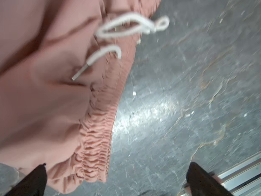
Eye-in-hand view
Input: How far in the gripper's pointing direction does the gathered waistband at (100,131) lie beyond the fingertips? A rough figure will do. Answer in a sentence.
Output: The approach depth from the fingertips to the gathered waistband at (100,131) is about 6 cm.
Input: Sideways, where's the gathered waistband at (100,131) compared to the fingertips? A rough figure will do. Answer in a sentence.
Output: Measured left/right from the fingertips, the gathered waistband at (100,131) sits 2 cm to the left.
